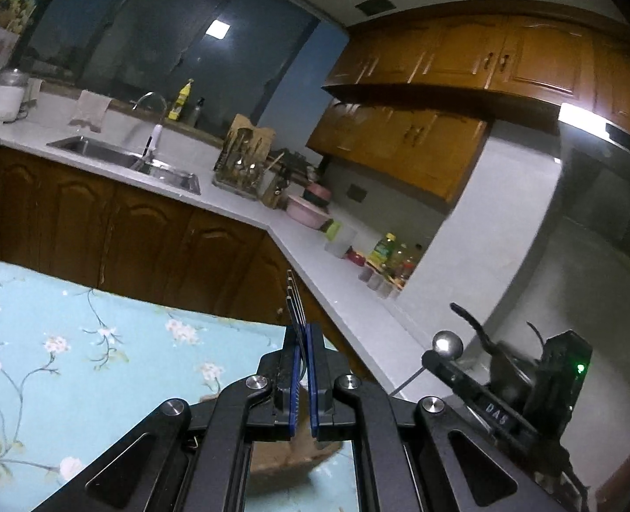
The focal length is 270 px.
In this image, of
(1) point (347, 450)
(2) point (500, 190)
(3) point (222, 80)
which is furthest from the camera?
(3) point (222, 80)

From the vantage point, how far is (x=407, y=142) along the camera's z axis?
106.4 cm

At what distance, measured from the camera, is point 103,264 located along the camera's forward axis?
3.123 ft

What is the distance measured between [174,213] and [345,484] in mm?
1104

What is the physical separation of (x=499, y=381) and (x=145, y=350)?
2.640 ft

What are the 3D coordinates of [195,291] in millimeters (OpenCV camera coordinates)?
(-595, 175, 1247)

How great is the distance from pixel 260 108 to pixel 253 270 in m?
1.131

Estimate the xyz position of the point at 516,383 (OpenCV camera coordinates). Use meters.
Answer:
(0.502, 0.306, 0.472)

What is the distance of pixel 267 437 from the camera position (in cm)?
6.3

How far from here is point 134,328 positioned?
1.220 ft

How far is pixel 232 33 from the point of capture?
1.271m

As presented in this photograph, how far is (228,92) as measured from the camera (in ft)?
4.800

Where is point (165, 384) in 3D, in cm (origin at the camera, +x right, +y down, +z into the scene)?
(-21.8, 18.9, 32.1)

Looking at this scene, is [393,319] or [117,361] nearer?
[117,361]

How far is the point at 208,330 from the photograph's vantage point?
19.04 inches

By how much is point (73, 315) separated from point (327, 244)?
1143 mm

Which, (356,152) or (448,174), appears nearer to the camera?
(448,174)

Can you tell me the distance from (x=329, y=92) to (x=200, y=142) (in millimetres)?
916

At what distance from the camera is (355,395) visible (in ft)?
0.235

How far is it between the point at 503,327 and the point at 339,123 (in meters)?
1.410

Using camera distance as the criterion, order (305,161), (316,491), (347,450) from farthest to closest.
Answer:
(305,161), (347,450), (316,491)

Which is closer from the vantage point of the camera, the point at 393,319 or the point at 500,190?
the point at 500,190

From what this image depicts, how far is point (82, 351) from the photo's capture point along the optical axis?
26.4cm
